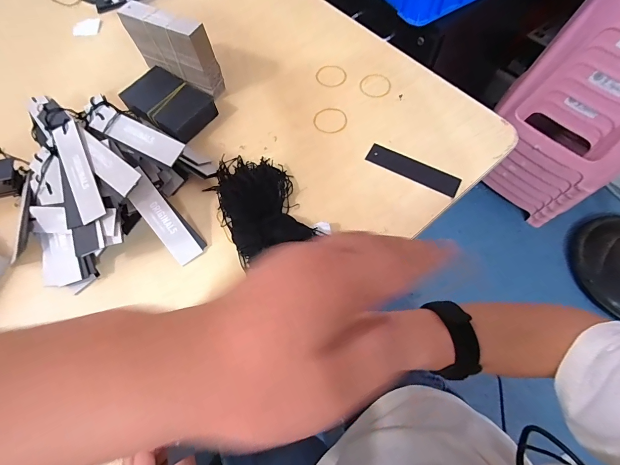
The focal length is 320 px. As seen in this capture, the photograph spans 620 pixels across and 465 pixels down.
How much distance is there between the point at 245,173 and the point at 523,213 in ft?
3.591

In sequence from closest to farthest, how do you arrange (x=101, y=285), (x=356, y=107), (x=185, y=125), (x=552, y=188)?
(x=101, y=285)
(x=185, y=125)
(x=356, y=107)
(x=552, y=188)

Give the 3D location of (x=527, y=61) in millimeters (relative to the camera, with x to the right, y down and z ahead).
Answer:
(803, -636, 1204)

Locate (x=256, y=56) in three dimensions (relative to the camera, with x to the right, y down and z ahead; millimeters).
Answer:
(-92, -301, 533)

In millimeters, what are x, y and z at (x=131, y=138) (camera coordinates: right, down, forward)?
(-217, -115, 377)

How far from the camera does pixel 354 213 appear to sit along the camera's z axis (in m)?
0.416

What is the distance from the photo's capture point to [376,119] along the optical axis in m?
0.478

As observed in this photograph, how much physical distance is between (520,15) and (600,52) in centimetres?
47.6

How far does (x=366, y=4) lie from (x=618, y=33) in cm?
58.3

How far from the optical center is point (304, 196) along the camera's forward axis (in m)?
0.429

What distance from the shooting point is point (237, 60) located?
0.531 m

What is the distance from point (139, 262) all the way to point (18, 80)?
0.433 meters

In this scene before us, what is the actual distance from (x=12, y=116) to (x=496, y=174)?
4.115 ft

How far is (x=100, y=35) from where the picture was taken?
0.556 m

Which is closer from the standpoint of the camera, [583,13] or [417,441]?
[417,441]

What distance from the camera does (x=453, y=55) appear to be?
1131mm

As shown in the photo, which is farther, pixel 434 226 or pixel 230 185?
pixel 434 226

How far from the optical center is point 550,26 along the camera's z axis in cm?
108.9

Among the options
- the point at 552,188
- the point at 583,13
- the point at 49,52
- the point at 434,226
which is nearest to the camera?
the point at 49,52

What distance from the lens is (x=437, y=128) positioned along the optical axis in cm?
46.2

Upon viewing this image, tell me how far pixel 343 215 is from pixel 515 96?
0.851 m

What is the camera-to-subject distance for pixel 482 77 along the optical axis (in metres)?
1.199
